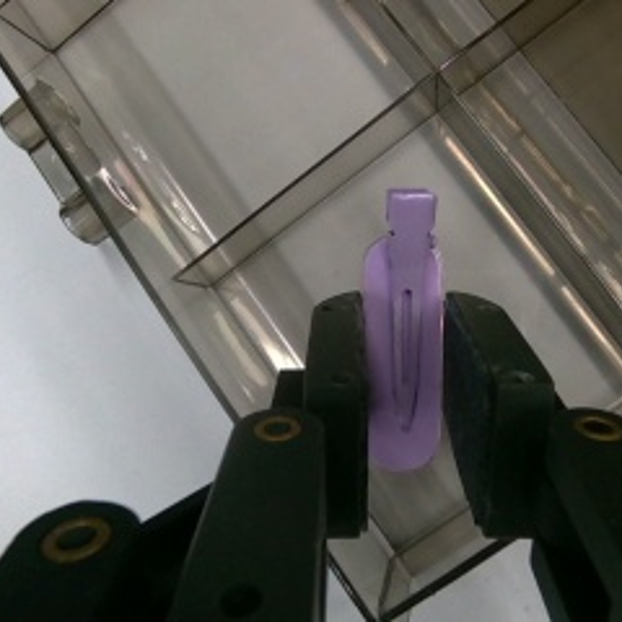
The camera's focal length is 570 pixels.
Input: Distance of the smoky drawer from the lens?
(A) 0.08 m
(B) 0.12 m
(C) 0.06 m
(D) 0.04 m
Output: (B) 0.12 m
Input: What's your best estimate of how long the purple hair clip is?
(A) 0.03 m
(B) 0.04 m
Output: (B) 0.04 m
Input: If I'm looking through this camera, how far away is the purple hair clip?
(A) 0.05 m
(B) 0.26 m
(C) 0.09 m
(D) 0.15 m
Output: (C) 0.09 m
